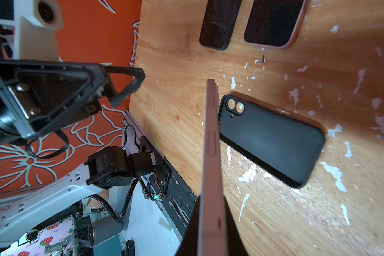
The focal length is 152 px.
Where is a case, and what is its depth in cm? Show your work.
Location: (269, 140)
Opposite edges: (254, 162), (277, 112)
Size in the image = √((277 - 254)² + (162 - 112)²) = 55 px
Real size ≈ 7.6 cm
Depth = focal length · real size / size in the image = 152 · 7.6 / 55 = 21.0 cm
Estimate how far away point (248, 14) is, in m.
0.234
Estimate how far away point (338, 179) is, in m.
0.158
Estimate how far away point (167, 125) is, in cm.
40.6
